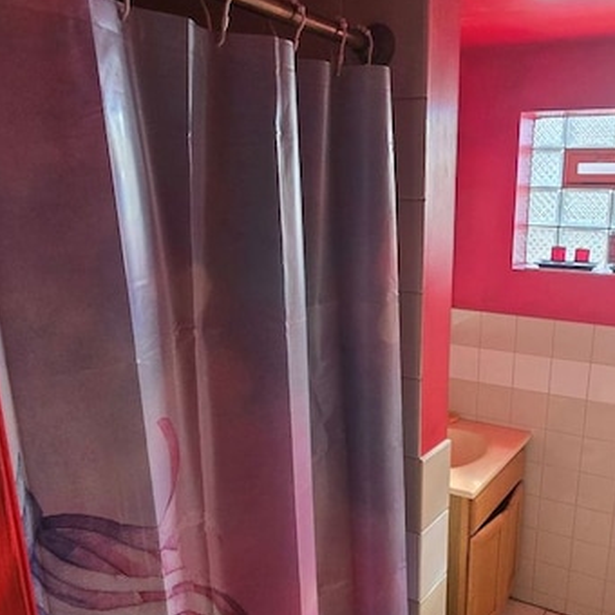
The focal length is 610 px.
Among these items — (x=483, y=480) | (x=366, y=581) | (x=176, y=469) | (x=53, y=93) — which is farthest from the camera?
(x=483, y=480)

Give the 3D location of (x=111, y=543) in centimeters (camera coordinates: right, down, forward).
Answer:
(-22, 27, 70)

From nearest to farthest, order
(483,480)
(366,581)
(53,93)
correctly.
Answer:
1. (53,93)
2. (366,581)
3. (483,480)

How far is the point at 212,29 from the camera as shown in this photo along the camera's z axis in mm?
857

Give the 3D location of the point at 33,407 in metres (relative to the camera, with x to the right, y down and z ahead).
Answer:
(-0.27, 0.11, 0.66)

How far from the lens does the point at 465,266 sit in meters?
2.44

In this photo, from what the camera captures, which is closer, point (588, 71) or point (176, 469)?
point (176, 469)

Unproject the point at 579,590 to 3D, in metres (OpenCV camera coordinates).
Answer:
(1.11, 1.16, 2.23)

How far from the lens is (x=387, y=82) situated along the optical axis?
97 centimetres

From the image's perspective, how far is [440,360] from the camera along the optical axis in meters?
1.16

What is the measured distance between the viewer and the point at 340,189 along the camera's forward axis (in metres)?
0.99

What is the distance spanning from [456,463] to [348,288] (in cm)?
159

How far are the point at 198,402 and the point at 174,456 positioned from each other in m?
0.08

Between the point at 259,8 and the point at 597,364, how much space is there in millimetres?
1774

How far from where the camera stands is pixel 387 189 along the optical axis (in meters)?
0.97

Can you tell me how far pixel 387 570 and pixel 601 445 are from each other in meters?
1.48

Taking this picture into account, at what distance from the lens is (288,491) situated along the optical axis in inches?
33.7

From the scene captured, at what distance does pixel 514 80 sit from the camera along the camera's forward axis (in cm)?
223

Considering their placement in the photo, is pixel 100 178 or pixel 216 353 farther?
pixel 216 353

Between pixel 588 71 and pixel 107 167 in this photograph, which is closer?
pixel 107 167

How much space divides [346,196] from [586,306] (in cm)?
152

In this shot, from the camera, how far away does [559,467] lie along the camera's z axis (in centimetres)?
224

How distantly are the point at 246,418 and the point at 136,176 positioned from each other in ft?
1.09
